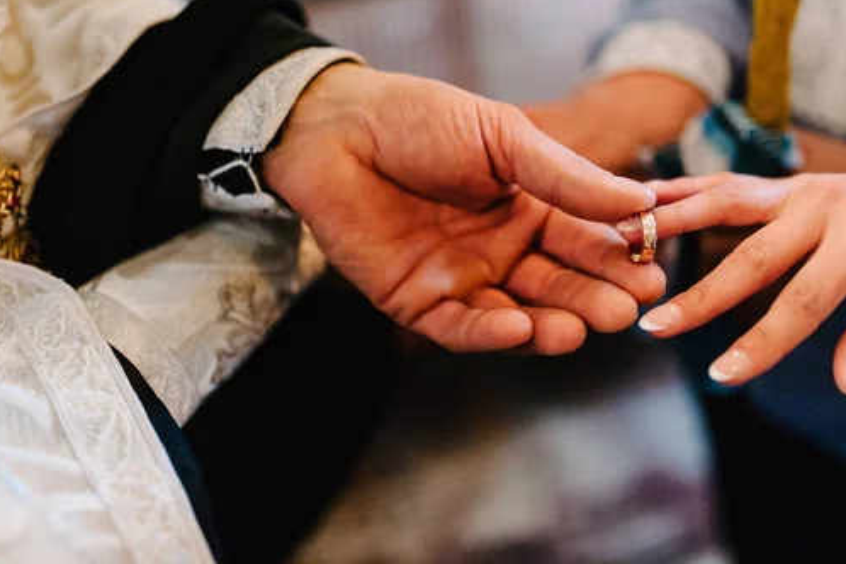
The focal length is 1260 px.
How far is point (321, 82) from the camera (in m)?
0.51
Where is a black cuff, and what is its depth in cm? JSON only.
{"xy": [155, 133], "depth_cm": 50.0}
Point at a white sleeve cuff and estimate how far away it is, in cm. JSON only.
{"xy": [260, 126], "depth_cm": 49.5}
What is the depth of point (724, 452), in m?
0.66
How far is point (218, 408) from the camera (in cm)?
51.5
